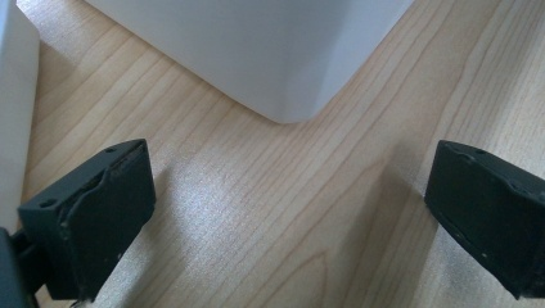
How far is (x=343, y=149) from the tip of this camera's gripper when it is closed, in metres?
0.018

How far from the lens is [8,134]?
0.310 feet

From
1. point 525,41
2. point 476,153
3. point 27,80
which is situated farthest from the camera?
point 525,41

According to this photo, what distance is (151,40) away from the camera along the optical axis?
0.114 metres

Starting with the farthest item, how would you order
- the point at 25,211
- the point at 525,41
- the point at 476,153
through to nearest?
the point at 525,41, the point at 476,153, the point at 25,211

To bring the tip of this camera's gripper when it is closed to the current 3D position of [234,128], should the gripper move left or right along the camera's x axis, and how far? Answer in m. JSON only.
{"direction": "left", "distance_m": 0.025}

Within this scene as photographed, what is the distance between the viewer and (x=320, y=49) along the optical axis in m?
0.068

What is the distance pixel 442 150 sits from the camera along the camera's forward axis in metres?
0.081

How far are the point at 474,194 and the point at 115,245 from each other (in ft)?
0.298

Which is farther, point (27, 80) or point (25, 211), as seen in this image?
point (27, 80)

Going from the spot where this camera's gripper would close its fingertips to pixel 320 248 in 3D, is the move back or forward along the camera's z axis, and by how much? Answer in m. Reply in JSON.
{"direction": "back", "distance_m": 0.019}

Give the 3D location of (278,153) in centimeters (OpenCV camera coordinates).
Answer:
(0.2, 0.0, 10.5)

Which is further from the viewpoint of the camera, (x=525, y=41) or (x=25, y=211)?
(x=525, y=41)

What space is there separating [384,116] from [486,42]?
0.222 ft

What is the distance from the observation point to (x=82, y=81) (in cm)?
11.5

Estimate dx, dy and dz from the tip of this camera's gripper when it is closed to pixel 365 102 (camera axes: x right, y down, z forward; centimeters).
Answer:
(2.9, -2.4, 0.4)

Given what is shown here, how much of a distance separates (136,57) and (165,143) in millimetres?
45

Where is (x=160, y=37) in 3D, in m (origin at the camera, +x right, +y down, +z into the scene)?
(-0.043, -0.045, 0.106)

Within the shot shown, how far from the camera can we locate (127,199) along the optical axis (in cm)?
7.3

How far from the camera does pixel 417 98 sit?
0.116 meters

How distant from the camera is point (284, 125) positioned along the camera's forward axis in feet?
0.361

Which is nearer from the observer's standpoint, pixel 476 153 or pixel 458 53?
pixel 476 153

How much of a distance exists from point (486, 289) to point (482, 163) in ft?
0.159

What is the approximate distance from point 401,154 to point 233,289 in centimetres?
7.7

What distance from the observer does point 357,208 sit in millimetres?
98

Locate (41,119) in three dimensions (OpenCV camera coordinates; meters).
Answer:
(-0.090, -0.013, 0.108)

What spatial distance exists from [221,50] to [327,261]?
0.246ft
